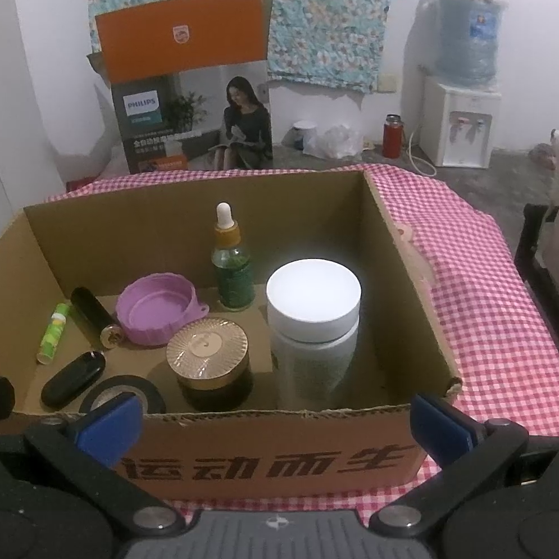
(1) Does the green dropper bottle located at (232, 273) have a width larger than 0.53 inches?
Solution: Yes
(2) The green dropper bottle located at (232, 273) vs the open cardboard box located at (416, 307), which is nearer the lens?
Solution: The open cardboard box
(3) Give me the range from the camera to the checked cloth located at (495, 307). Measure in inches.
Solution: 13.2 inches
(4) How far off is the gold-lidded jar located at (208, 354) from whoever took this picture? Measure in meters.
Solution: 0.271 meters
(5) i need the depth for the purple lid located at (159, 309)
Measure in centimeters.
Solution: 35.8 centimeters
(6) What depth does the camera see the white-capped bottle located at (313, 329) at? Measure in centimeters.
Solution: 20.7 centimeters
